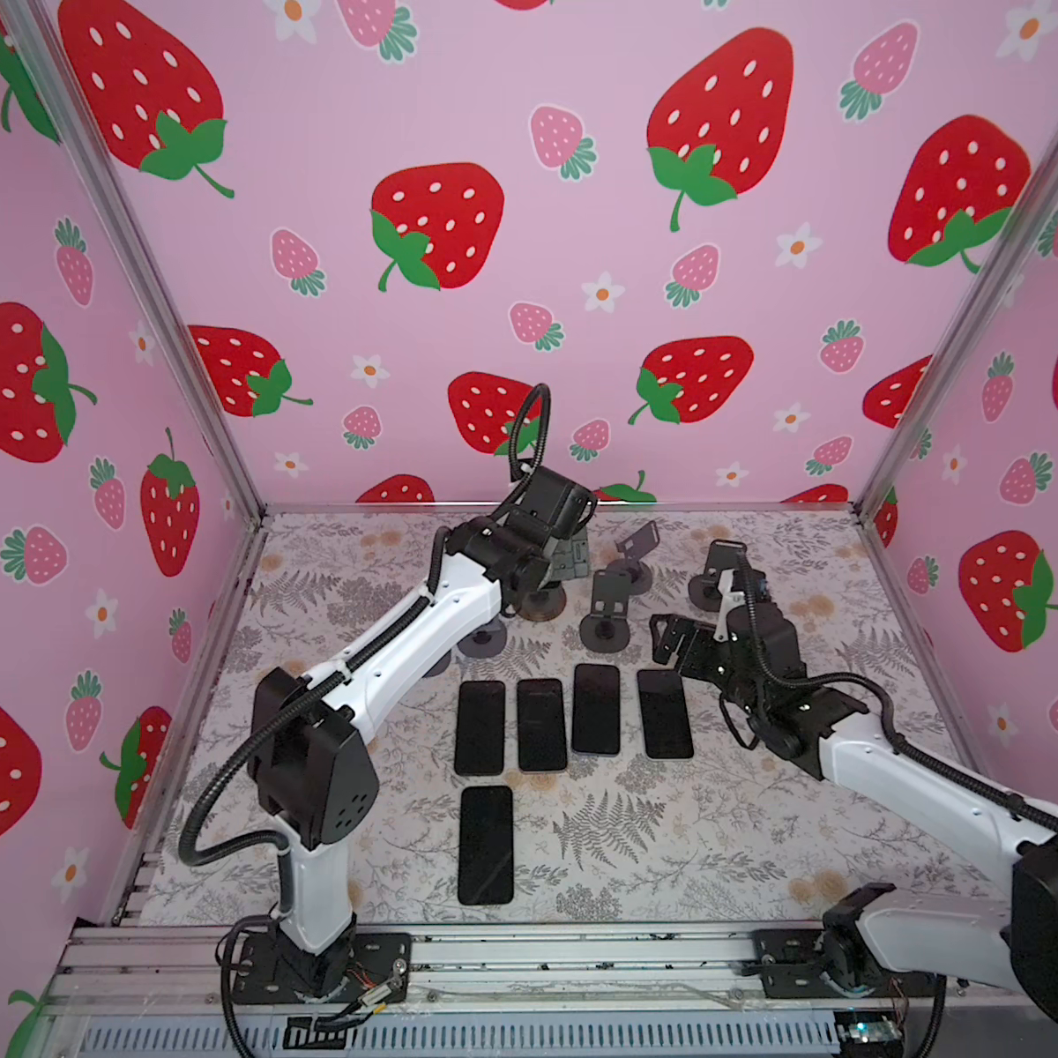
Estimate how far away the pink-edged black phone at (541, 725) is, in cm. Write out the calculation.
True span ≈ 13.8 cm
Opposite edges: (541, 679), (541, 771)
Span in the image = 771 − 679 = 92 px
Focal length ≈ 640 px
Distance from the camera = focal length × true span / span in the image = 640 × 13.8 / 92 = 96.0 cm
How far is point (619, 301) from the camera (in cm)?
96.5
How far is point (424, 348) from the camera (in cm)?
102.3
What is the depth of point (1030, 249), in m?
0.870
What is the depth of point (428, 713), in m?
0.969
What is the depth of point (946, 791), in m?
0.502
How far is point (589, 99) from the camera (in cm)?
77.5
